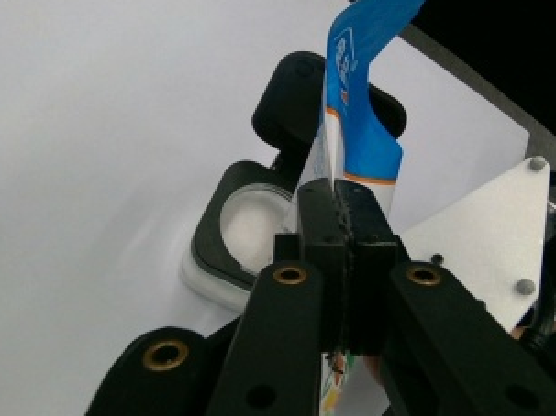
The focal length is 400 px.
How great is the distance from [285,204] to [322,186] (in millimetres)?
134

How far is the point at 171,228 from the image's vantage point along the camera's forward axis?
0.989 ft

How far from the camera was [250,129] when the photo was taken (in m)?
0.357

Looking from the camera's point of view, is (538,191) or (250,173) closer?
(538,191)

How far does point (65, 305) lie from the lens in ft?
0.857

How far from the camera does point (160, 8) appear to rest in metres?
0.374

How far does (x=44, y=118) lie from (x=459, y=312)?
0.324 meters

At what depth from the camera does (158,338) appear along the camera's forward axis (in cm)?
6.4

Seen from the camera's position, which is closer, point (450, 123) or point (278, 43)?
point (278, 43)

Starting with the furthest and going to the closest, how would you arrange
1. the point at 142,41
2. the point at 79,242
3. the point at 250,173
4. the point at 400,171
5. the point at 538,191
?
1. the point at 400,171
2. the point at 142,41
3. the point at 79,242
4. the point at 250,173
5. the point at 538,191

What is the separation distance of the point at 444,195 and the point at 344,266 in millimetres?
354

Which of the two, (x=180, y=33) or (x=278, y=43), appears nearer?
(x=180, y=33)

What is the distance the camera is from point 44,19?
0.333 meters

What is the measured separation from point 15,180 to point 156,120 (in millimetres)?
110

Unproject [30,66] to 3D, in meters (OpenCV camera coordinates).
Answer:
(-0.191, -0.110, 0.313)

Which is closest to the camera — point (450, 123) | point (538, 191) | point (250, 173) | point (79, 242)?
point (538, 191)

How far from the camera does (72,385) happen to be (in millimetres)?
246

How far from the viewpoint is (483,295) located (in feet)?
0.454

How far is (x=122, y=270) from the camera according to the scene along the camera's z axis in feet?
0.917

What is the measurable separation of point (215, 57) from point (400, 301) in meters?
0.351

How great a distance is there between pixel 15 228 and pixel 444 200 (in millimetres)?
367

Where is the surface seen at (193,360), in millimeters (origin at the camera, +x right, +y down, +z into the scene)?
(-12, 23, 60)

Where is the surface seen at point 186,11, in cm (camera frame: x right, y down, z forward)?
(-8.7, -18.8, 38.2)
